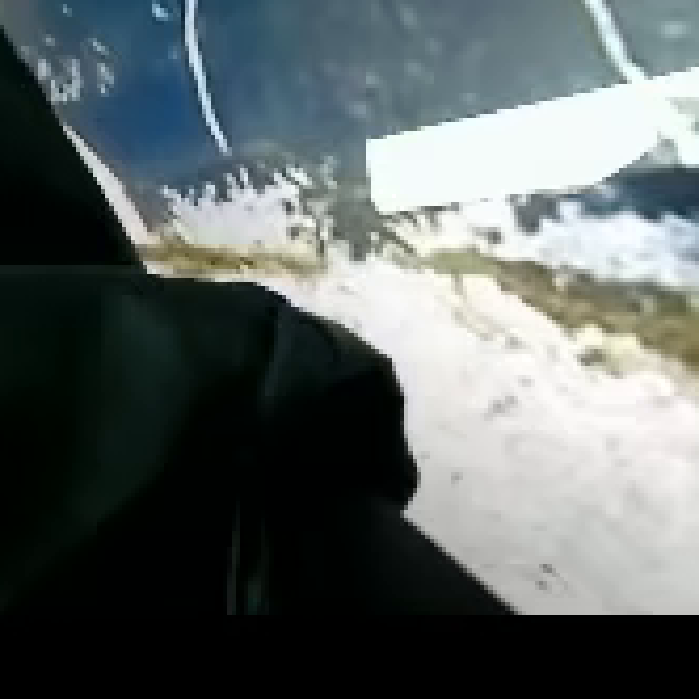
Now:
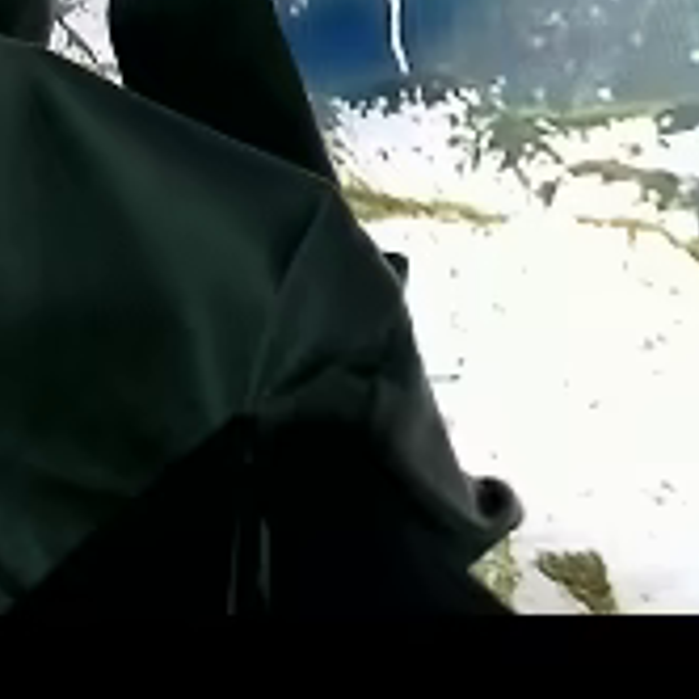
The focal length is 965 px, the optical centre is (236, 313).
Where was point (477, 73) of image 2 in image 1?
[302, 149]
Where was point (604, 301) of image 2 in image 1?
[493, 416]
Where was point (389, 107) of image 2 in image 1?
[219, 195]
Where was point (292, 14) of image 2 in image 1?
[102, 94]
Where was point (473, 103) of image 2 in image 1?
[304, 185]
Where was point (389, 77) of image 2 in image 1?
[212, 160]
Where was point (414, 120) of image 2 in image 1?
[248, 208]
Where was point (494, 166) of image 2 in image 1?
[342, 259]
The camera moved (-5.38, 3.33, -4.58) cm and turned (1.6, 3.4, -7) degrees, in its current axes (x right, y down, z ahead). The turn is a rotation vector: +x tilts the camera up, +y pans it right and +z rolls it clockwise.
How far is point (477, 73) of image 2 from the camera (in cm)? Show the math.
In image 1: (302, 149)
Lens distortion: small
Without the rotation = (302, 149) rotated by (-1.6, -3.4, 7) degrees = (262, 183)
Disparity in x = 262 − 477 = -215 px
Pixels from centre = 262 − 236 = 26 px
Depth = (focal length × move right − pixels from centre × move ahead) / disparity = (965 × (-5.38) − 26 × (-4.58)) / (-215) = (-5191.7 − (-119.08)) / (-215) = -5072.62 / (-215) = 23.6 cm
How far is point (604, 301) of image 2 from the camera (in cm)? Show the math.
In image 1: (493, 416)
Lens distortion: small
Without the rotation = (493, 416) rotated by (-1.6, -3.4, 7) degrees = (418, 469)
Disparity in x = 418 − 604 = -186 px
Pixels from centre = 418 − 236 = 182 px
Depth = (focal length × move right − pixels from centre × move ahead) / disparity = (965 × (-5.38) − 182 × (-4.58)) / (-186) = (-5191.7 − (-833.56)) / (-186) = -4358.14 / (-186) = 23.4 cm
